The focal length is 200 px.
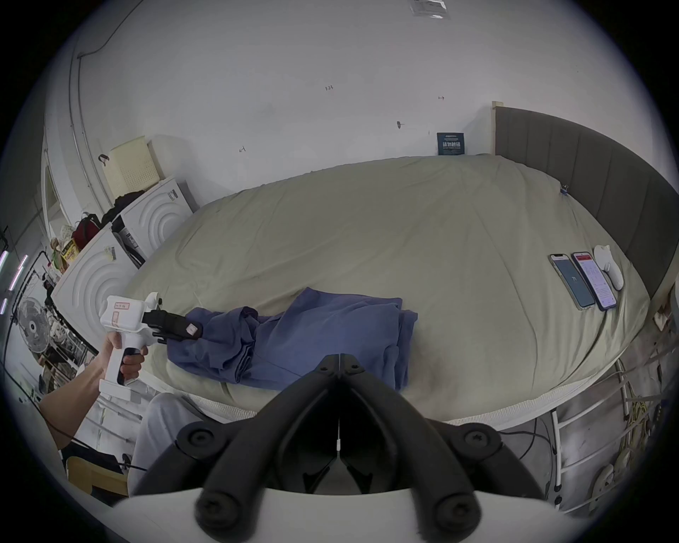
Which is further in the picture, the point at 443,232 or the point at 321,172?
the point at 321,172

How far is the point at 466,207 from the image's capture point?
0.447m

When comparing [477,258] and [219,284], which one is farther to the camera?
[219,284]

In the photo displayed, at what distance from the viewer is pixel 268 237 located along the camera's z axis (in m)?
0.541

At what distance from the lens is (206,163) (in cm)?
112.9

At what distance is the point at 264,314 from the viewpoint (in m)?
0.340

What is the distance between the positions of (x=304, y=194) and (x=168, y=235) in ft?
3.580

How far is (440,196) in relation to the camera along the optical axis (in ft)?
1.679

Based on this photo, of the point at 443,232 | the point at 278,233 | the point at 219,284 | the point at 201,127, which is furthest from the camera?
the point at 201,127

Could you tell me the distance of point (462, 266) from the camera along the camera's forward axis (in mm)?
320

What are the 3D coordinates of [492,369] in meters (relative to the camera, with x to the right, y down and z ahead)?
(0.198, 0.126, 0.190)

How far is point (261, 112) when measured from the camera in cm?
89.8

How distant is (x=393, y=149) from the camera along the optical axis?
101.3cm

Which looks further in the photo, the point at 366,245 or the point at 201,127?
the point at 201,127

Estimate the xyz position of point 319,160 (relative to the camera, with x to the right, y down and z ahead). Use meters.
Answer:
(-0.123, -0.680, 1.106)

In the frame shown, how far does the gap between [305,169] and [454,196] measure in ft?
3.133

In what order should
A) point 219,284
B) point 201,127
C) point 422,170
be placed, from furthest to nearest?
1. point 201,127
2. point 422,170
3. point 219,284

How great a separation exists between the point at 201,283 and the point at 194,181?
4.347 ft

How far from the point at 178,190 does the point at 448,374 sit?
1.803 m

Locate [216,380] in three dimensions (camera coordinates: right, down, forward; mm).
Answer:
(-204, 179, 259)

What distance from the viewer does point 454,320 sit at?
0.841ft

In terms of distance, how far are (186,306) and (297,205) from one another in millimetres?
481

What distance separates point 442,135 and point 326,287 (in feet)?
3.847
